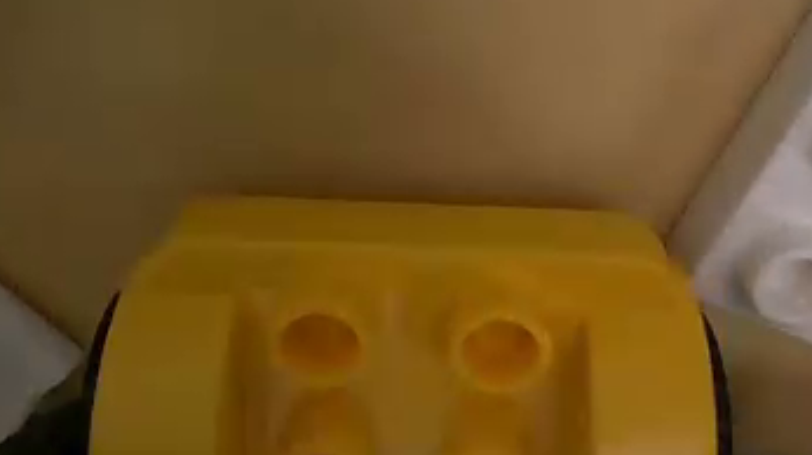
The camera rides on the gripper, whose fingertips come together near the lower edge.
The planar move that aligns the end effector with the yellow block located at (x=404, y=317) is 0.6 cm left and 2.2 cm up.
